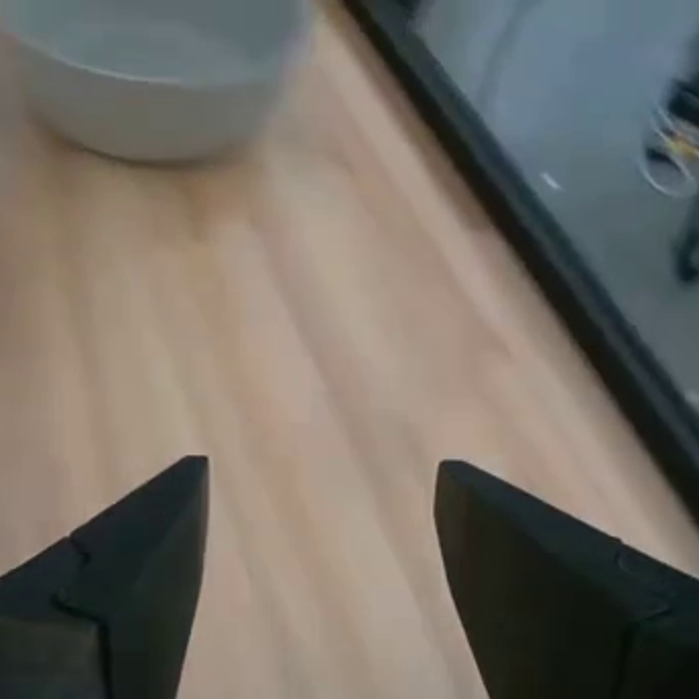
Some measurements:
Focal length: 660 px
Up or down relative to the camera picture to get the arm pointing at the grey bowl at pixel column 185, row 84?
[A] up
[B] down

[A] up

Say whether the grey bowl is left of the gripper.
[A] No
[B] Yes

[B] Yes

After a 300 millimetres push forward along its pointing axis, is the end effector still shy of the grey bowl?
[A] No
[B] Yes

[A] No

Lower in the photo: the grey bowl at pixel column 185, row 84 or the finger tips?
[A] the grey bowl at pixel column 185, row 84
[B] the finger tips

[B] the finger tips

